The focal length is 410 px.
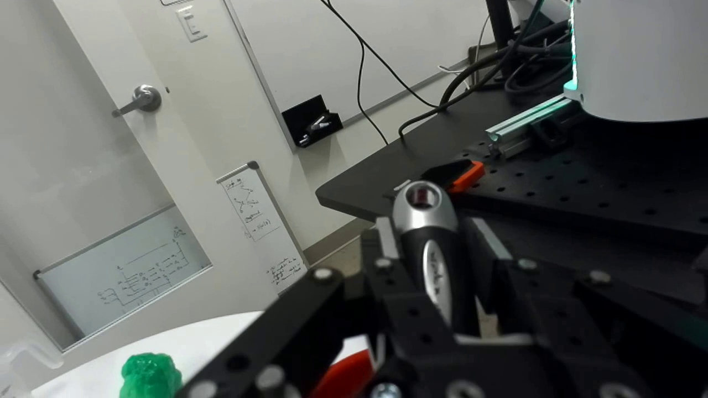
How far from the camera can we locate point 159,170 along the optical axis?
4.522ft

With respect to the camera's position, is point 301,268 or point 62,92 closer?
point 62,92

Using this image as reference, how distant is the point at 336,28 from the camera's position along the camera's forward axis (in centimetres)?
164.1

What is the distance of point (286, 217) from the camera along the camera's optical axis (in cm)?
175.5

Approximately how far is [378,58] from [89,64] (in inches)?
41.95

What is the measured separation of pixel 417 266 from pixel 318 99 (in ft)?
5.27

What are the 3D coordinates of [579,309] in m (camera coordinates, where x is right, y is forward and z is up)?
(0.056, 0.101, -0.027)

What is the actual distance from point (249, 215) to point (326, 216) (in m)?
0.35

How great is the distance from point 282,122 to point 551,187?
1.43 m

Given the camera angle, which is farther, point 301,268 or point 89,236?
point 301,268

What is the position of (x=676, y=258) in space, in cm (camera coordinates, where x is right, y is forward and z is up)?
(18.1, 22.8, -3.4)

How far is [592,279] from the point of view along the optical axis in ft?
0.39

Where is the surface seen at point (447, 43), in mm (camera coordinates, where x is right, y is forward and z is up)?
(439, 1890, 722)

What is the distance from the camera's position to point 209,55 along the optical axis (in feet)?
4.80

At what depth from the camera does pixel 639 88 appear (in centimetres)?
28.5

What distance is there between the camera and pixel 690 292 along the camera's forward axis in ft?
0.68

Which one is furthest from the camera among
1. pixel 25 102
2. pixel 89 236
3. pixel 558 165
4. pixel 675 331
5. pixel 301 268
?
pixel 301 268

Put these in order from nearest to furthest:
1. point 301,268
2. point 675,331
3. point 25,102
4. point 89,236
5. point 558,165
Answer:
point 675,331
point 558,165
point 25,102
point 89,236
point 301,268

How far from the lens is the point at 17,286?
4.610 ft

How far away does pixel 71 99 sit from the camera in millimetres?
1328

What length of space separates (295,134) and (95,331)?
1073mm

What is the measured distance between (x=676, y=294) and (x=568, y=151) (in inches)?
6.66

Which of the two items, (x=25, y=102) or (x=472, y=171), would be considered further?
(x=25, y=102)
